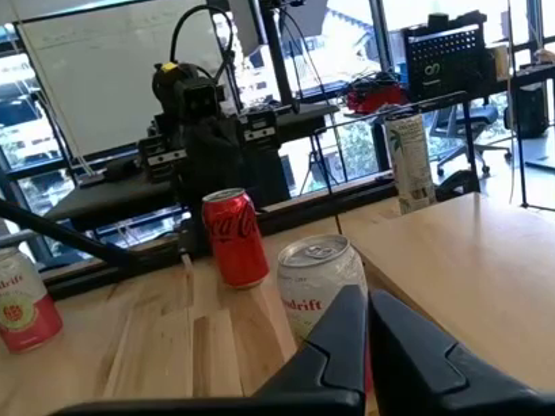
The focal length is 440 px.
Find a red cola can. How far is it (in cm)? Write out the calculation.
Location: (230, 209)
Edge pixels: (222, 190), (246, 286)
Apparent size = √((246 - 222)² + (286 - 190)²) = 99 px
Physical size ≈ 12.7 cm
Depth = focal length · physical size / apparent size = 440 · 12.7 / 99 = 56.4 cm
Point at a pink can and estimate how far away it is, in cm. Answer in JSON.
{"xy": [6, 282], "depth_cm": 51.7}
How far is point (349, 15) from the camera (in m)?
3.239
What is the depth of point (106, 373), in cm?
46.1
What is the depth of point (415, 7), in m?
3.207
